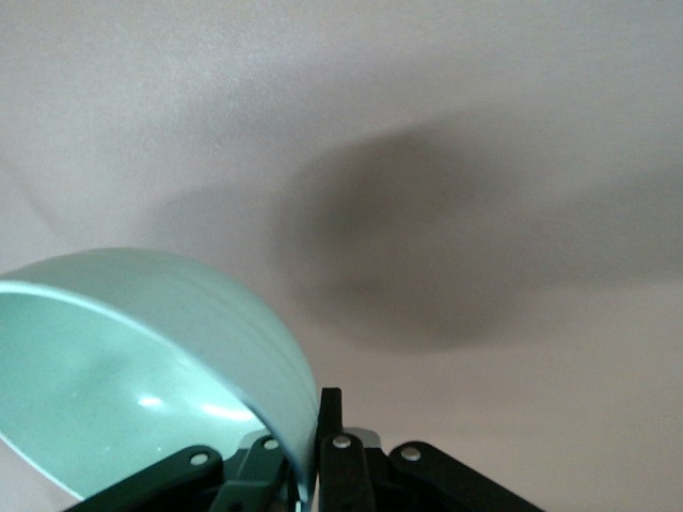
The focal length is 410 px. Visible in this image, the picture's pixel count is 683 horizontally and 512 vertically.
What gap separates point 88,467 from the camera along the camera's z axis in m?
0.164

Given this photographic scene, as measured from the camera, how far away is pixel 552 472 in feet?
0.931

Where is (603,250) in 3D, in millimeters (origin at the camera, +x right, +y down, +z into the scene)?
(126, -4, 200)

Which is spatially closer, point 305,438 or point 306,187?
point 305,438

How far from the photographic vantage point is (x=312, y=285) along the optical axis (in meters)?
0.260

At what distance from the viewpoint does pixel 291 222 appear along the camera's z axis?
0.795 feet

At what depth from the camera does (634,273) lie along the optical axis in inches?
7.92

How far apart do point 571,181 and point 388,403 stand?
188 mm

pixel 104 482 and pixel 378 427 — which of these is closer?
pixel 104 482

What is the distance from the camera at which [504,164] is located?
0.193 metres

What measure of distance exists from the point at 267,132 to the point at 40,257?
0.219m

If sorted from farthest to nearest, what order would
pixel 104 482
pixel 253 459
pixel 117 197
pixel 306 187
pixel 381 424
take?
pixel 381 424
pixel 117 197
pixel 306 187
pixel 104 482
pixel 253 459

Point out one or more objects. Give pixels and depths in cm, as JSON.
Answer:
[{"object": "green bowl", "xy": [148, 363], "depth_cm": 18.3}]

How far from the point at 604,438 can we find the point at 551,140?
19.8 cm

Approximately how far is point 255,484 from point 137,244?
9.03 inches

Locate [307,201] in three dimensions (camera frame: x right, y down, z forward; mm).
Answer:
(-20, -32, 233)

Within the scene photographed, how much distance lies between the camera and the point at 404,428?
0.299 meters

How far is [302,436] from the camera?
0.114 metres
